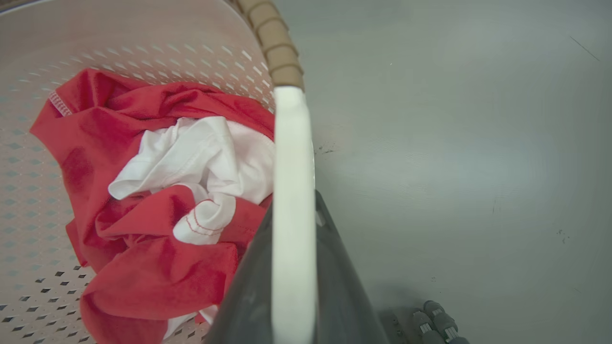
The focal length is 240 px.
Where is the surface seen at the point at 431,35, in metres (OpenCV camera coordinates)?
(0.152, -0.188, 0.282)

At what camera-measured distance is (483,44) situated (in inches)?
10.69

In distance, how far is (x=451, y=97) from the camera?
29.4cm

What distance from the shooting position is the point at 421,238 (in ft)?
1.04

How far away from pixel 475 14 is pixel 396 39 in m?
0.09

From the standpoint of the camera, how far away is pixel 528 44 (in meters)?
0.28

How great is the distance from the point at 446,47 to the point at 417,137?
111 millimetres

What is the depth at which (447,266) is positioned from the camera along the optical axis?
313mm

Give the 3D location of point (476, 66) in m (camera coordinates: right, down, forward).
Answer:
(0.208, -0.151, 0.281)

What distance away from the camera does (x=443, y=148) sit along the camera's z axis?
31.2 centimetres

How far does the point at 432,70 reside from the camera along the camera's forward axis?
0.29 m

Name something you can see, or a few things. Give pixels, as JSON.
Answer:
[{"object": "rounded cream plastic laundry basket", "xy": [143, 38]}, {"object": "white cloth", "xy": [201, 157]}, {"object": "crumpled red garment", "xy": [157, 272]}]

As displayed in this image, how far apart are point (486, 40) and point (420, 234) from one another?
0.25 meters

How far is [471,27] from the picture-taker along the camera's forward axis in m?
0.27
